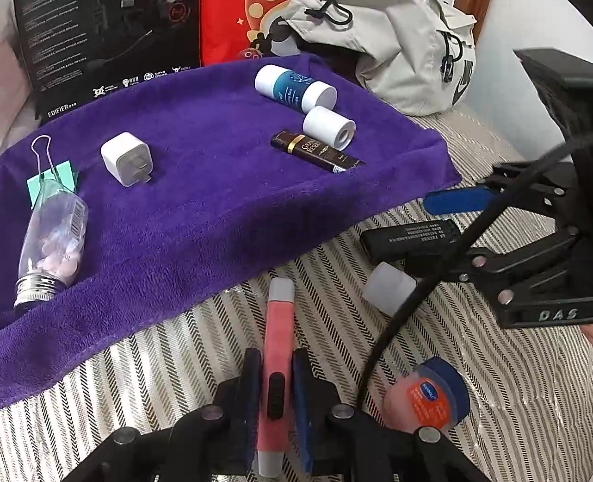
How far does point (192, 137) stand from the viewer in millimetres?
210

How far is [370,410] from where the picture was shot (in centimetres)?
11.1

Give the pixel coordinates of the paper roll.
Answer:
[329,127]

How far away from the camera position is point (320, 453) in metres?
0.060

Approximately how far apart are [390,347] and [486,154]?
33.0 cm

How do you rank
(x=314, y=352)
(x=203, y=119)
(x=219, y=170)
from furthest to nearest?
(x=203, y=119), (x=219, y=170), (x=314, y=352)

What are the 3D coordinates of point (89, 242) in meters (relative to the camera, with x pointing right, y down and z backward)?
(-0.124, -0.004, -0.139)

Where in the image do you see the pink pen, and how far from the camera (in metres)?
(278, 357), 0.108 metres

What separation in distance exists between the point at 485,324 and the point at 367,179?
0.392ft

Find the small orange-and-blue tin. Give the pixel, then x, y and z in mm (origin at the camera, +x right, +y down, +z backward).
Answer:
(427, 399), at (59, 66, -100)

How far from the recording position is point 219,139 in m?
0.210

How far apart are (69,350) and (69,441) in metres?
0.047

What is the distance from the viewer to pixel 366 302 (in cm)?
14.7

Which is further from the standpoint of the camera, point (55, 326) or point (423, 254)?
point (423, 254)

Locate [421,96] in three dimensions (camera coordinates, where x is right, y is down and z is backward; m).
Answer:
(0.150, -0.178, -0.286)

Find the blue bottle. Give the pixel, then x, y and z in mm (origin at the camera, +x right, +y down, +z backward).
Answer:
(295, 89), at (2, -139, -233)

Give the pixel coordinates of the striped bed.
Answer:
(94, 427)

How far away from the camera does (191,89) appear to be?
0.787ft

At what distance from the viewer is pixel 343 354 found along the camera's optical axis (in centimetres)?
12.7

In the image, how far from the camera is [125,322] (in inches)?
4.21

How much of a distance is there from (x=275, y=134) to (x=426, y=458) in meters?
0.213

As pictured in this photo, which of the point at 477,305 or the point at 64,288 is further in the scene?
the point at 477,305

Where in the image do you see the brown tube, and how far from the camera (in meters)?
[316,152], 0.198 meters
